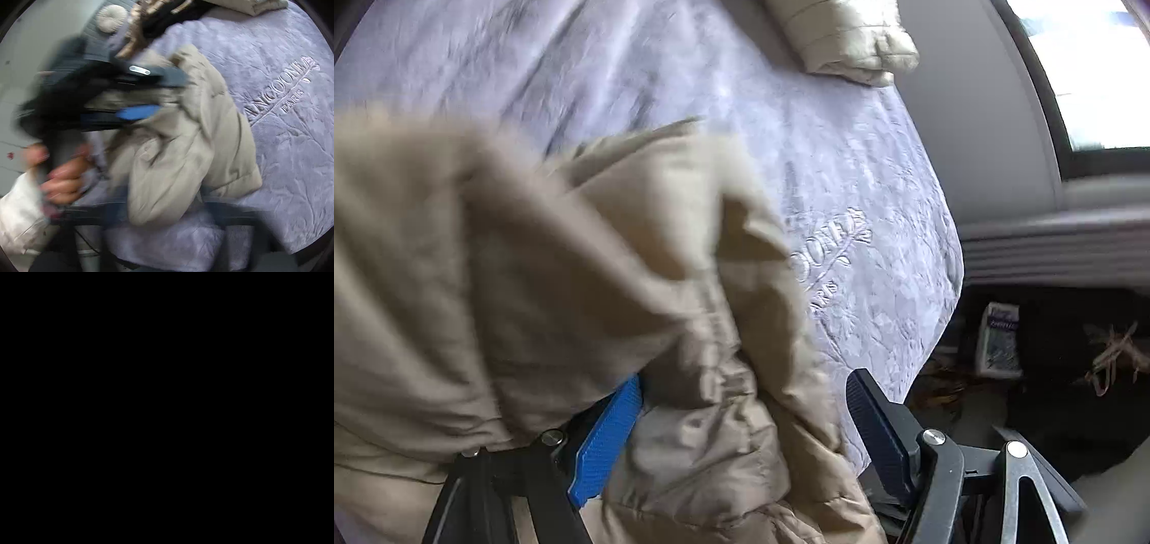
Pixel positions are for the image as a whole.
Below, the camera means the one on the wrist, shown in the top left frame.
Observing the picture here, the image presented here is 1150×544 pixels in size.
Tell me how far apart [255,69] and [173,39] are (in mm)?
303

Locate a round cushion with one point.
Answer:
(111,17)

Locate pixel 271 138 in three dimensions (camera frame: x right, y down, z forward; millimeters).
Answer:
(145, -5, 128)

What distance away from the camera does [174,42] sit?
307mm

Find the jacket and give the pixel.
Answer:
(188, 146)

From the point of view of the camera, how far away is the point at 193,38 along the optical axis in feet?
0.81

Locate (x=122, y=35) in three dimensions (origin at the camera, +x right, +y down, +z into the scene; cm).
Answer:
(-34.7, -88.7, 75.4)

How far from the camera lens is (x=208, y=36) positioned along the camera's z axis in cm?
21.2

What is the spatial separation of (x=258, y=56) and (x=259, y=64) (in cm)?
2.2

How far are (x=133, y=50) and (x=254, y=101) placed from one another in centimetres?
54.6

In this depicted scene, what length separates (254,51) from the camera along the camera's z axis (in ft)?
0.43

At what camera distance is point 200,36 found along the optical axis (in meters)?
0.23

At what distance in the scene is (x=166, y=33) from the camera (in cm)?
33.8

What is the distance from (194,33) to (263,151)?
1.092 feet

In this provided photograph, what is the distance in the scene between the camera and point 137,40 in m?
0.43

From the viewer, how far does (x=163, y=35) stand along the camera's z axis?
0.34 meters
